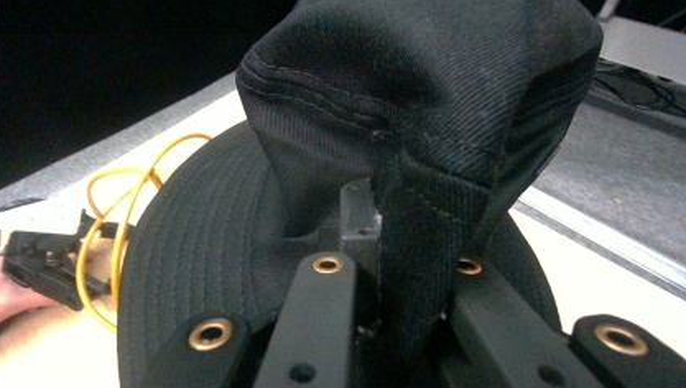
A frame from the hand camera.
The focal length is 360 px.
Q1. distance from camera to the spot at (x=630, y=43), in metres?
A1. 1.734 m

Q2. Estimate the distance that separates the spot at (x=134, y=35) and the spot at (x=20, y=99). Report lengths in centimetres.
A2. 46.5 cm

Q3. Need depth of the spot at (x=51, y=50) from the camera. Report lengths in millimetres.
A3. 1254 mm

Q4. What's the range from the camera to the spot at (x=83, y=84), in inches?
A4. 54.5 in

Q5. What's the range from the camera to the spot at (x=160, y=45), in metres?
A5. 1.526 m

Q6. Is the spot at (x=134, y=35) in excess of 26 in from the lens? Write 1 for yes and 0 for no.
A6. 1

